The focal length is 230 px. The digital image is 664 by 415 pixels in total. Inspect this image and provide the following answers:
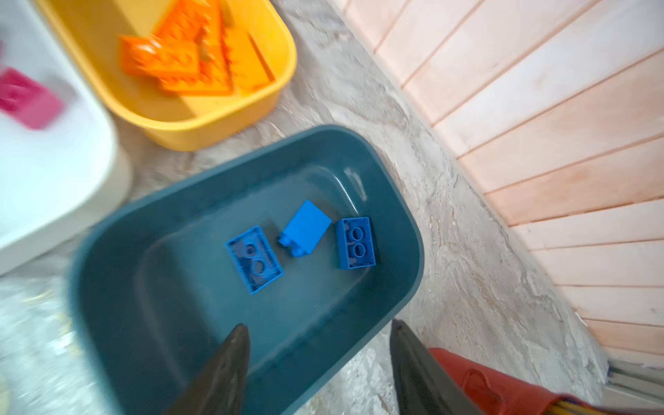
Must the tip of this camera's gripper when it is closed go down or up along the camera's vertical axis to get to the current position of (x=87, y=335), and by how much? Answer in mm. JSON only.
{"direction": "down", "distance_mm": 20}

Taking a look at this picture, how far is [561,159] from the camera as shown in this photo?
29.2cm

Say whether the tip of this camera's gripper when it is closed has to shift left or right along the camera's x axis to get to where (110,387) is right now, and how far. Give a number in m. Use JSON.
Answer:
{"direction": "left", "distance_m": 0.114}

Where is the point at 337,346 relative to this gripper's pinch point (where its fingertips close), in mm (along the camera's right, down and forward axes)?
(19, 55, 89)

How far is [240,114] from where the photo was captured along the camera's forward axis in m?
0.209

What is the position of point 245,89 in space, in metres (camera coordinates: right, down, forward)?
(-0.076, -0.114, 0.249)

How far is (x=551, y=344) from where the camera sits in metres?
0.327

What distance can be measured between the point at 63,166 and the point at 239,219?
0.149 m

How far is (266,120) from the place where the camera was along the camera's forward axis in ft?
0.875

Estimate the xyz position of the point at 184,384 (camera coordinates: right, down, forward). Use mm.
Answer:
(-107, 138, 189)

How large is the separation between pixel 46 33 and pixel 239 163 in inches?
5.98

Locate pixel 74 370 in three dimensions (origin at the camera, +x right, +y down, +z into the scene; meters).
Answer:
(-0.181, 0.118, 0.174)

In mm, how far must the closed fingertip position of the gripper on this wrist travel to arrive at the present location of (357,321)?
121

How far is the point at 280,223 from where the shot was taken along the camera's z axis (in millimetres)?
240

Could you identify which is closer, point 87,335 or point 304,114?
point 87,335

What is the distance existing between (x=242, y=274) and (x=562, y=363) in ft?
1.496

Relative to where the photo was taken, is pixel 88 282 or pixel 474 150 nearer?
pixel 88 282

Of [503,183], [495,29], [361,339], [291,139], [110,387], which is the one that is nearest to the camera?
[110,387]

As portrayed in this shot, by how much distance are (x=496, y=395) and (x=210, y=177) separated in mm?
267

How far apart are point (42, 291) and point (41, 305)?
0.034 feet

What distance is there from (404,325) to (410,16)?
378 mm

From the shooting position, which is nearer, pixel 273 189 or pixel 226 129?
pixel 226 129

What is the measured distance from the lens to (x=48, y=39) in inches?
6.27

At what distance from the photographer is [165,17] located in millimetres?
240

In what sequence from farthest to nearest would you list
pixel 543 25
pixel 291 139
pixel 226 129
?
pixel 543 25, pixel 226 129, pixel 291 139

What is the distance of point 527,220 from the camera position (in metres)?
0.359

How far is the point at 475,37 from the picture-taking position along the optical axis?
0.928 ft
